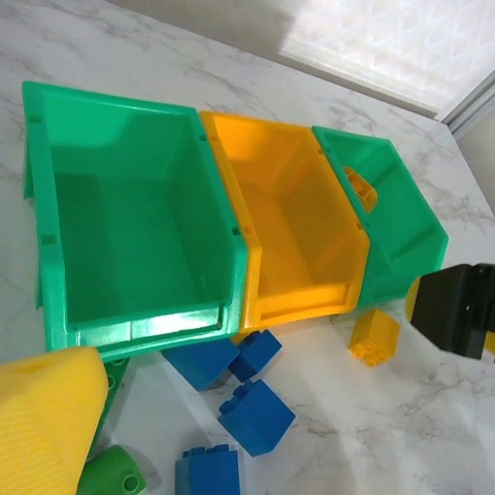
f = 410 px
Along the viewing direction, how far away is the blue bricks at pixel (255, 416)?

Close to 27.7 centimetres.

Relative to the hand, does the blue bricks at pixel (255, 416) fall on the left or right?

Left, no doubt.

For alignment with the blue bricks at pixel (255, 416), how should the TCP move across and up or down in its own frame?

Move the gripper 3.6 centimetres to the left and 16.6 centimetres down.

